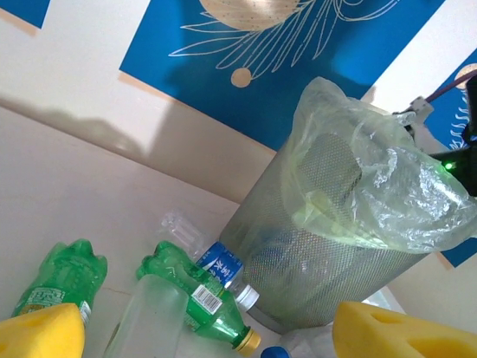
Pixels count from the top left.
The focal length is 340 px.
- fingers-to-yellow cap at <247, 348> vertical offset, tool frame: down by 9.5 inches
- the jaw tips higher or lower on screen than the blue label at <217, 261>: lower
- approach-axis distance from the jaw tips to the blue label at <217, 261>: 10.9 inches
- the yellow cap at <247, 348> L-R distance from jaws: right by 1.8 inches
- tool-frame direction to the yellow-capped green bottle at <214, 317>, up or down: down
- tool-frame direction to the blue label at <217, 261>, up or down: down
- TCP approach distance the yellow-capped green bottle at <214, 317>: 8.0 inches
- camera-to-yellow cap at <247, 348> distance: 14.7 inches
